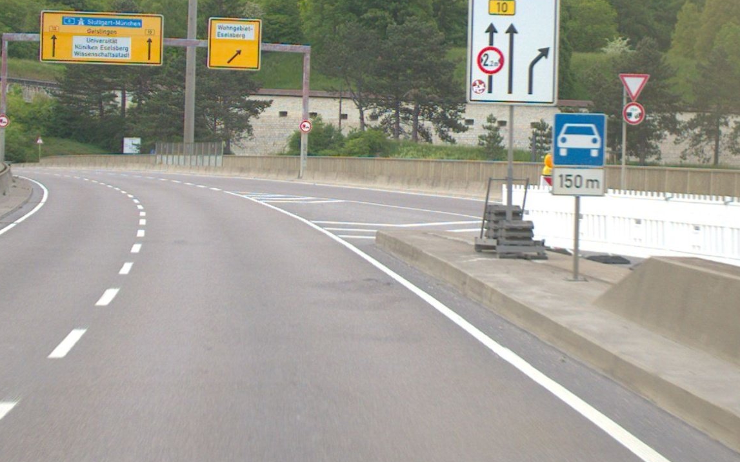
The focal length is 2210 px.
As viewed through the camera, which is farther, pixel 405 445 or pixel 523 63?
pixel 523 63

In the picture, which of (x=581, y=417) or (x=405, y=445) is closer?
(x=405, y=445)

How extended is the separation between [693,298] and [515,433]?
4.86 meters

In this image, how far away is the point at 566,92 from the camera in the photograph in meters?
30.6

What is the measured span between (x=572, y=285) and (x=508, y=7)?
7.35 metres

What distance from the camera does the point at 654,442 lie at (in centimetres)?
1232

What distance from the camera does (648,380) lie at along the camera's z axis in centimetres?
1528

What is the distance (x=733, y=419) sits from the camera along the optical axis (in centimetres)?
1250

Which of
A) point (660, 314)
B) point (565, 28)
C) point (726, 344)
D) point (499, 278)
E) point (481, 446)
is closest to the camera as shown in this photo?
point (481, 446)

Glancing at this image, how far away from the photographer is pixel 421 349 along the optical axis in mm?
18560

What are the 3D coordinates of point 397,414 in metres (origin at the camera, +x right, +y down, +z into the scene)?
(0.17, 1.13, 13.70)

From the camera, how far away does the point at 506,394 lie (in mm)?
14965

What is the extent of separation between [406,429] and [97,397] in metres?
2.73

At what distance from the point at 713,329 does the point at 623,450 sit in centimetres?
437

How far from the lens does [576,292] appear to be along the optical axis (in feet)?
74.2

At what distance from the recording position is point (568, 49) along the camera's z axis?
100 ft

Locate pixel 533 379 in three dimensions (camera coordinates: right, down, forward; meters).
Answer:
(1.18, 1.07, 16.01)

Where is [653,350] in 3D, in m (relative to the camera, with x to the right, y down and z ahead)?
(2.06, 0.86, 16.16)

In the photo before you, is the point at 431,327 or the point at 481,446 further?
the point at 431,327

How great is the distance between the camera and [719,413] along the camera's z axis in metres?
12.8

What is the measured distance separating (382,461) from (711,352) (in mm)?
5064

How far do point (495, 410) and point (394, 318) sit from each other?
823cm

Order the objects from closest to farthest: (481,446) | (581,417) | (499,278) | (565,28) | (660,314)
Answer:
1. (481,446)
2. (581,417)
3. (660,314)
4. (499,278)
5. (565,28)
